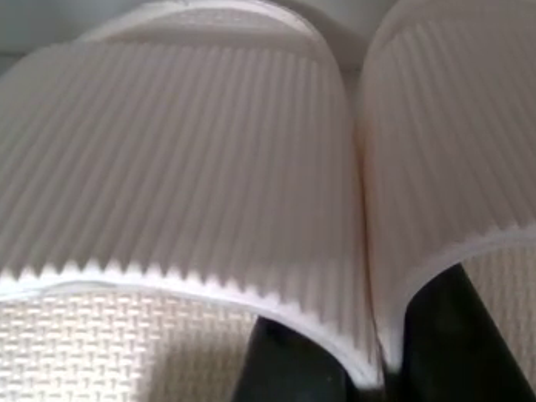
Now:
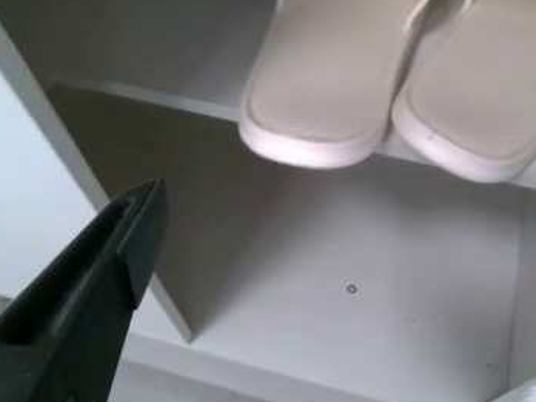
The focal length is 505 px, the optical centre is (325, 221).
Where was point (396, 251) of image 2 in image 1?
out of view
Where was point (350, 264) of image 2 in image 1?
out of view
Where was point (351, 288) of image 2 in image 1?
out of view
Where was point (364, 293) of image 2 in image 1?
out of view
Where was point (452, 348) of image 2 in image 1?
out of view
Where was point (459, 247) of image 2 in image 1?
out of view
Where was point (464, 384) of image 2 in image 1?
out of view
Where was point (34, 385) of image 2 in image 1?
on the gripper
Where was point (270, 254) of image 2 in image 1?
out of view
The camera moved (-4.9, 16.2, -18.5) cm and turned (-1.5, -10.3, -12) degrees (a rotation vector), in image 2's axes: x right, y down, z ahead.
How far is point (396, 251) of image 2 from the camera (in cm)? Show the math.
Match in image 1: out of view, so can't triangulate
Depth by eye ≈ 49.1 cm
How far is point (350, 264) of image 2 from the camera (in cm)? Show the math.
Match in image 1: out of view, so can't triangulate
Depth by eye ≈ 48.7 cm
